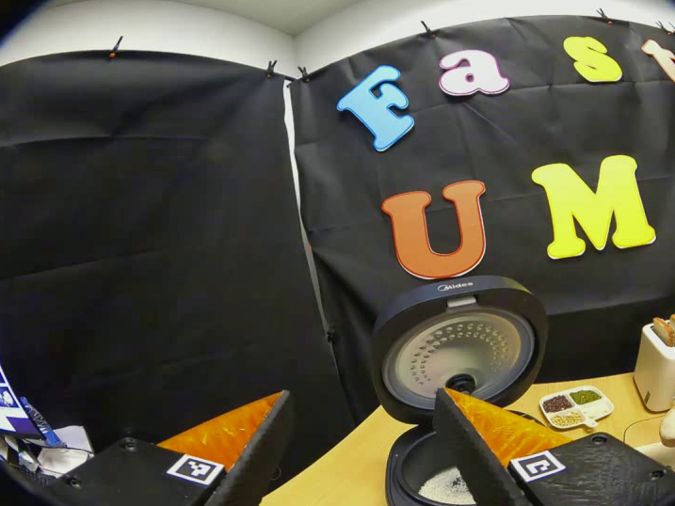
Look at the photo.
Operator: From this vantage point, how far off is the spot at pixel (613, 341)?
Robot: around 496 mm
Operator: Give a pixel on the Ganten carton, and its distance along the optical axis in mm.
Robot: I can't see the Ganten carton here.
